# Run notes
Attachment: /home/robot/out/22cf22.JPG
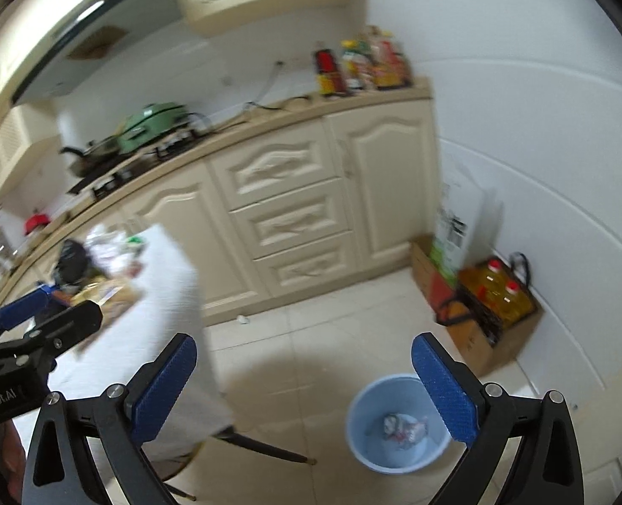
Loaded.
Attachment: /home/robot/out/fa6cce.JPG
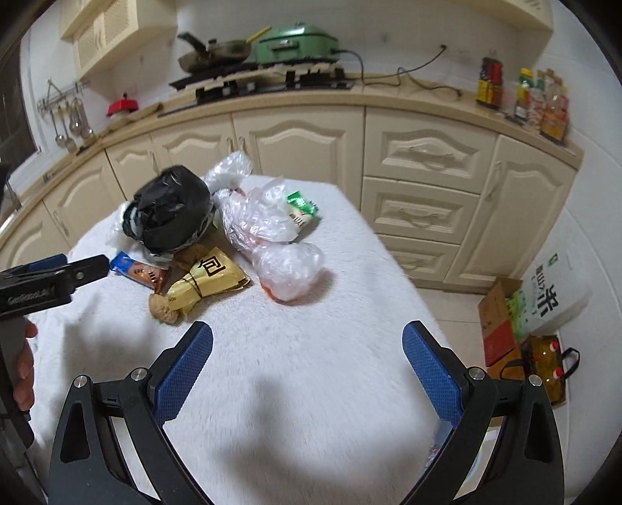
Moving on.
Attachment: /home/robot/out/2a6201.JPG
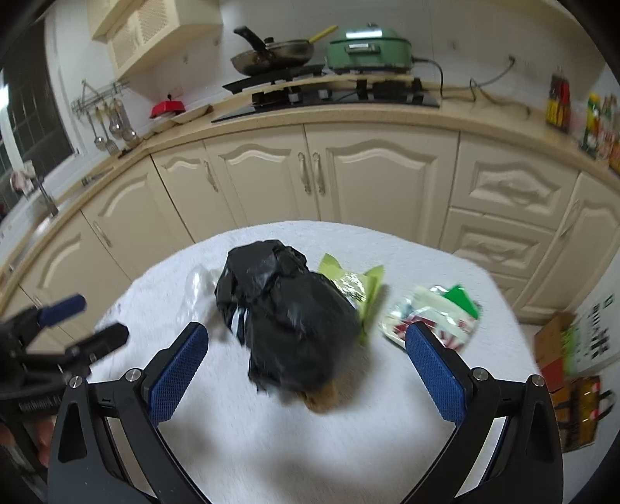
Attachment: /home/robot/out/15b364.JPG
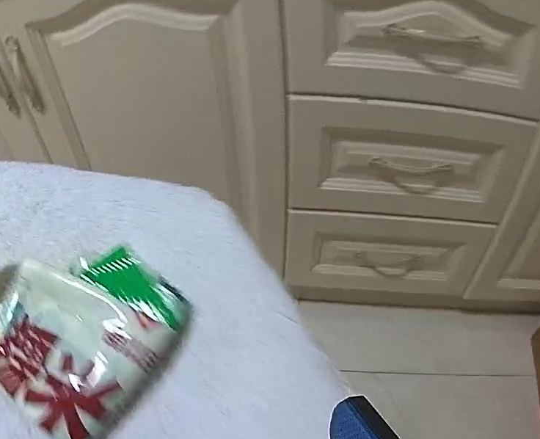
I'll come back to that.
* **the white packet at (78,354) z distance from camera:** 0.129m
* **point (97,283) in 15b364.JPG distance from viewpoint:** 0.143m
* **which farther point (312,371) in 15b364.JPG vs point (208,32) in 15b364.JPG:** point (208,32) in 15b364.JPG
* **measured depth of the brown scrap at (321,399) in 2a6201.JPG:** 0.133m
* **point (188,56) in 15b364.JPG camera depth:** 0.532m
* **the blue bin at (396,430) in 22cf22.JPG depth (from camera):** 0.547m
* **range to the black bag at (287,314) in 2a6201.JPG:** 0.114m
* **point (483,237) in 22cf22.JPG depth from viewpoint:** 0.620m
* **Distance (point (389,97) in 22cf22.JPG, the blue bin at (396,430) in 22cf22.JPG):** 0.955m
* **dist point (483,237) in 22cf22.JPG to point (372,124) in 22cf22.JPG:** 0.469m
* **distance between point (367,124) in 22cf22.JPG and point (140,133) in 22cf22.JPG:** 0.745m
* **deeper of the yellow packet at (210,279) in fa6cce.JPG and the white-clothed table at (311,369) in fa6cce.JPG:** the yellow packet
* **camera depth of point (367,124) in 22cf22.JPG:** 0.719m
